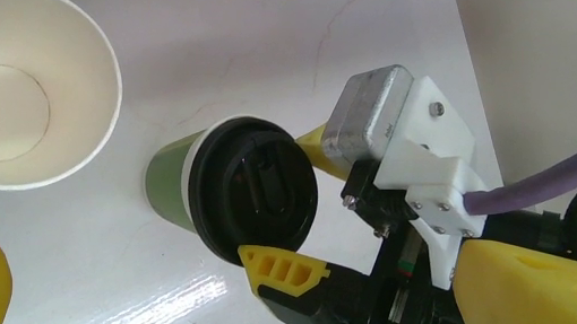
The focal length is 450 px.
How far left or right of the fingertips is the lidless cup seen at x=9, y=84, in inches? About 5 in to the left, I think.
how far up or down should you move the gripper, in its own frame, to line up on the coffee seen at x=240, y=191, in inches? It's 3 in down.
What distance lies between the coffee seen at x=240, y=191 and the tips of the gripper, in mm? About 155 mm from the coffee seen at x=240, y=191.
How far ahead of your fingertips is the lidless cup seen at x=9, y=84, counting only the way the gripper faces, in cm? 18 cm forward.
